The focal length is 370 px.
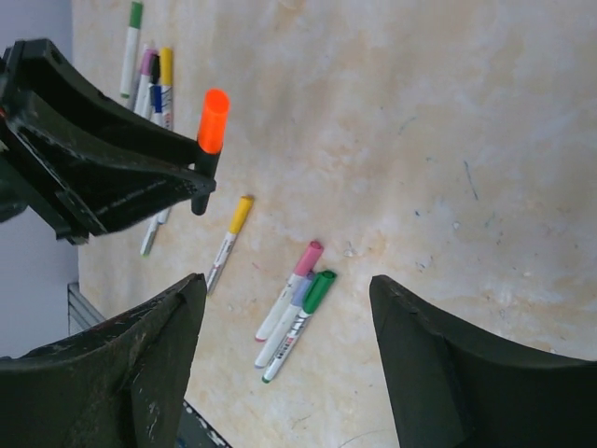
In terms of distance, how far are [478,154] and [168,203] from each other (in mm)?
203

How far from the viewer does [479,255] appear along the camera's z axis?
214mm

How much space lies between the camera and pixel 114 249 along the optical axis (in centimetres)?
60.3

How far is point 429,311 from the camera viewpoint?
10.0 cm

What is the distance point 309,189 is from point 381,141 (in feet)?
0.243

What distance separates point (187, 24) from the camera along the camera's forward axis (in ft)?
1.315

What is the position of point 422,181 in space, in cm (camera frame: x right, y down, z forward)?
(8.0, -2.9, 23.5)

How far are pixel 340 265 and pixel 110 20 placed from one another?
0.526m

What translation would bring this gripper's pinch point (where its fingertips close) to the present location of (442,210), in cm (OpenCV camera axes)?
(9.3, -3.0, 7.8)

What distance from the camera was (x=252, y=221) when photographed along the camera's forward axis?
353 millimetres

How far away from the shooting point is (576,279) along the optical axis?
183 mm

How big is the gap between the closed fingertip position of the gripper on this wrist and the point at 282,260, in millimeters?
182

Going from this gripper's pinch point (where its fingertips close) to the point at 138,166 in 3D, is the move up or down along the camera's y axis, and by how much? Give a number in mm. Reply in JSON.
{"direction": "up", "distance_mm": 56}

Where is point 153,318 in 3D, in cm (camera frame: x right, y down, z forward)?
(-3.7, 2.3, 9.3)

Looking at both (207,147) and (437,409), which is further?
(207,147)

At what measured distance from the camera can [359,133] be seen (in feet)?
0.864

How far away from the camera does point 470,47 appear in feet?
0.681

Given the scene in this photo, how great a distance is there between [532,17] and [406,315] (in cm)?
18.3

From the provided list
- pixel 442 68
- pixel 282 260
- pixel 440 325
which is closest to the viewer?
pixel 440 325

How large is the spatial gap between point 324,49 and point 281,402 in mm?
314

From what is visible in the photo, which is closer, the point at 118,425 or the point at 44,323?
the point at 118,425

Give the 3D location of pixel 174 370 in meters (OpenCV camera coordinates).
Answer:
(-0.036, 0.041, 0.105)

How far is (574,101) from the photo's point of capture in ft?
0.584

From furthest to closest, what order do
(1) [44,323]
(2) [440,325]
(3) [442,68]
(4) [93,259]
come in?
(1) [44,323] → (4) [93,259] → (3) [442,68] → (2) [440,325]

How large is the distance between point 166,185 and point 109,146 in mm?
45

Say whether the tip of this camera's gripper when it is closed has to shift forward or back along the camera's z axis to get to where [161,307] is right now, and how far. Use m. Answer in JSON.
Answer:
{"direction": "back", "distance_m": 0.048}

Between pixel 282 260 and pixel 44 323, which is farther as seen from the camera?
pixel 44 323
